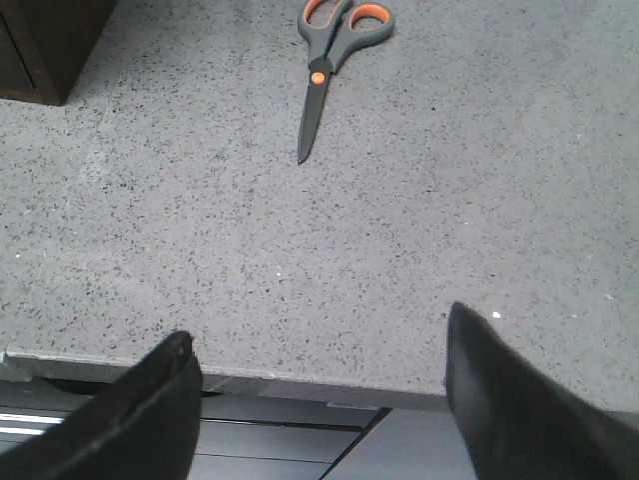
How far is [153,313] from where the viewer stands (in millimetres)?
268

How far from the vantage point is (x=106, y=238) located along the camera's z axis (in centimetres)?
29.0

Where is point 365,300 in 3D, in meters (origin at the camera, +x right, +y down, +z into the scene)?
(0.029, 0.042, 0.286)

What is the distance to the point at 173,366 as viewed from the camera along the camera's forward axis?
0.096 metres

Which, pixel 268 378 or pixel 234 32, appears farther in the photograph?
pixel 234 32

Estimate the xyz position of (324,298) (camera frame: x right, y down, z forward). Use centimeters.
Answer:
(0.5, 4.1, 28.4)

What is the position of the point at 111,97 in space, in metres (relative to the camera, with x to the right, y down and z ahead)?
(-0.145, -0.092, 0.349)

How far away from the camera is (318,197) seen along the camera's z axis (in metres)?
0.323

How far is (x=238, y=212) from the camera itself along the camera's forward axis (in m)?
0.309

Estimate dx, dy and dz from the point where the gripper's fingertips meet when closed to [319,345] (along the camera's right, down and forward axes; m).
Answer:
(-0.001, 0.032, 0.152)

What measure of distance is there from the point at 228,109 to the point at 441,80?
0.572 feet

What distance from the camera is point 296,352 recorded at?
0.265 meters

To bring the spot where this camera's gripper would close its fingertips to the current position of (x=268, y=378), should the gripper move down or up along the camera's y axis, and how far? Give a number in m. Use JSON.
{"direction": "down", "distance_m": 0.046}

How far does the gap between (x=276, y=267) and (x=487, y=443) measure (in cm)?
20.6

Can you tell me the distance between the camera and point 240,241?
298 mm

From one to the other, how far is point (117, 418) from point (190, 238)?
225 millimetres

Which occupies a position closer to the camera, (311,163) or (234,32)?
(311,163)

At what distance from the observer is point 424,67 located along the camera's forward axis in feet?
1.338

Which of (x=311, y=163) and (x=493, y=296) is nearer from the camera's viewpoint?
(x=493, y=296)

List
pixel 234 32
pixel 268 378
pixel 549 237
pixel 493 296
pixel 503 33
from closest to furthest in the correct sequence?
pixel 268 378, pixel 493 296, pixel 549 237, pixel 234 32, pixel 503 33

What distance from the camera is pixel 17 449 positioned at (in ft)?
0.229

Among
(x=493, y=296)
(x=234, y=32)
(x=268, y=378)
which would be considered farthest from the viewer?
(x=234, y=32)

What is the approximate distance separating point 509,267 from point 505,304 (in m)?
0.027

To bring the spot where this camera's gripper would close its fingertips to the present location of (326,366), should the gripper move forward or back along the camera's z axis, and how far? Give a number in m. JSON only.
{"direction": "forward", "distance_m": 0.147}

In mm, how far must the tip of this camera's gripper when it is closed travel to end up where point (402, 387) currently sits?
160

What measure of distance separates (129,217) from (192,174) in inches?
1.92

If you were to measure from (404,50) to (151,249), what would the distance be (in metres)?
0.268
